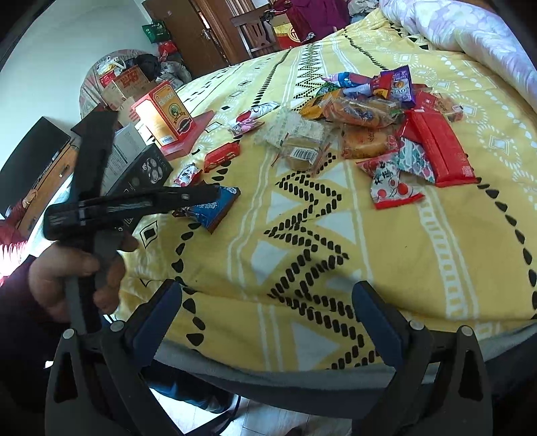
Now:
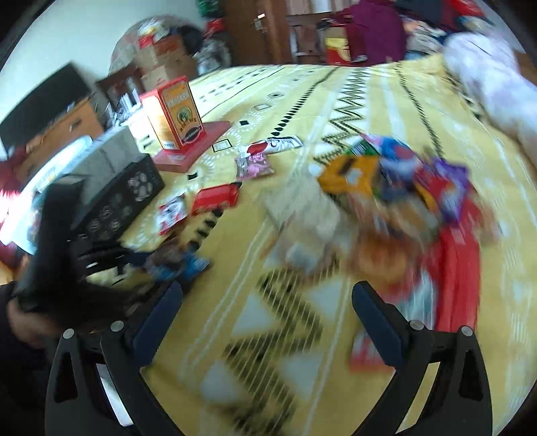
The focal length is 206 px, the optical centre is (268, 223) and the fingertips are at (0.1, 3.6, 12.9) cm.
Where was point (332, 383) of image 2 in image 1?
[368, 221]
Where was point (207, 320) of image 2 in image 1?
[242, 223]
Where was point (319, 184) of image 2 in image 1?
[300, 115]
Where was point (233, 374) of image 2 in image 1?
[278, 243]
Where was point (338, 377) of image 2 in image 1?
[370, 216]
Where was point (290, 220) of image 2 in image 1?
[286, 137]
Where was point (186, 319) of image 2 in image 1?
[222, 232]
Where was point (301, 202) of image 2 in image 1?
[291, 127]
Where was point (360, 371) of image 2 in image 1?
[387, 207]
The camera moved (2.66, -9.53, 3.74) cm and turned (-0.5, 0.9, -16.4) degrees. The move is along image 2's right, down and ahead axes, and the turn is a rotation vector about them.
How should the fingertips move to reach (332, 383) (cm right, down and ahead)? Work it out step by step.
Same point in image 1: (368, 221)
Lens distortion: too large to triangulate
Estimated depth ≈ 11.1 cm
Right of the camera ≈ 4.7 cm
Down from the camera ≈ 11.7 cm
From the fingertips = (right, down, depth) - fingertips = (4.7, 11.7, 11.1) - (0.1, 3.6, 12.9) = (4.6, 8.1, -1.8) cm
Between the fingers? no
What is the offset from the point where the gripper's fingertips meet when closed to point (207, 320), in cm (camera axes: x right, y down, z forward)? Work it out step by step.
Same point in image 1: (242, 223)
Lens distortion: too large to triangulate
Estimated depth ≈ 16.1 cm
Right of the camera ≈ -5.3 cm
Down from the camera ≈ 8.6 cm
From the fingertips = (right, down, depth) - fingertips = (-5.3, 8.6, 16.1) - (0.1, 3.6, 12.9) = (-5.4, 5.0, 3.2) cm
Between the fingers? no
